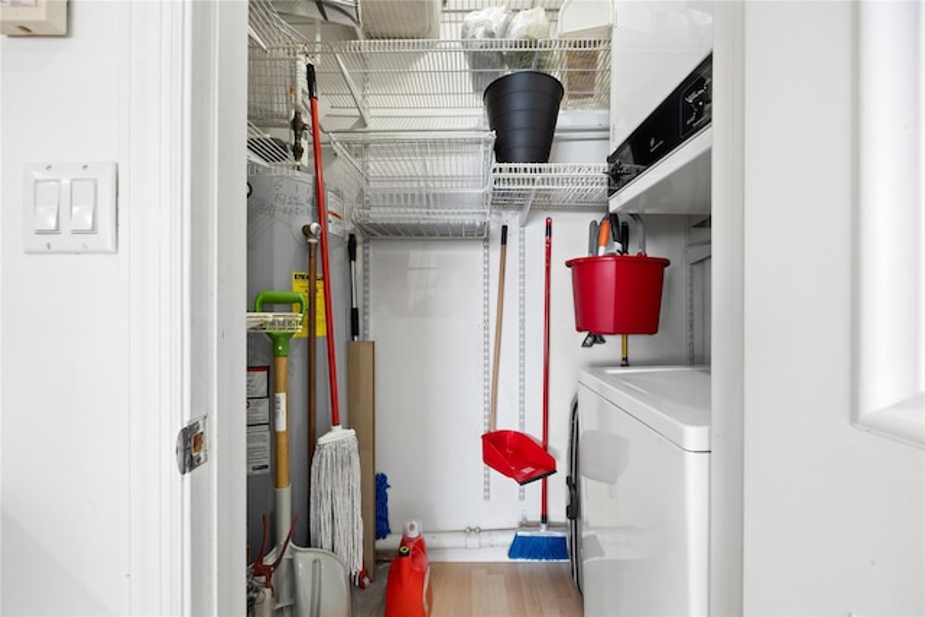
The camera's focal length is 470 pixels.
From the viewpoint of this photo, the red broom handle near [323, 243] is 4.5 feet away.
Relative to the camera, the red dustpan near [510, 442] sits at a depth of 5.8 feet.
The Euclidean distance from the red dustpan near [510, 442] to the spot at pixel [88, 120] measures 5.0 feet.
The extra depth of the red plastic bucket near [617, 294] over the spot at pixel [88, 120] is 2.1 feet.
